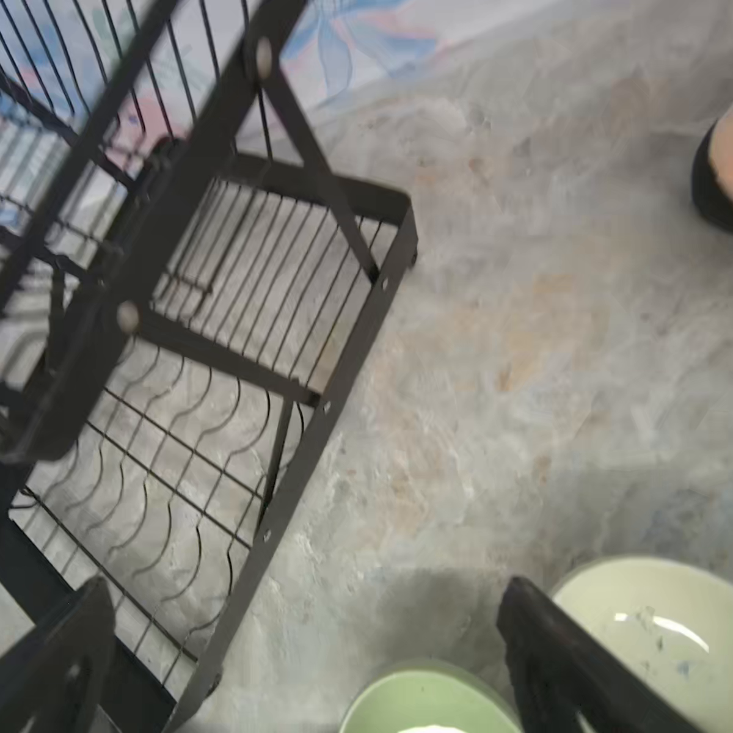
lateral delta fingertips to the rack near (131, 288) Answer: Roughly 0.074 metres to the left.
Does the TCP fall short of the rack near (131, 288) after 0.06 metres along its heading? Return a boolean. Answer: True
For alignment with the rack near (131, 288), how much vertical motion in the tool frame does the gripper need? Answer: Offset is 0.040 metres up.
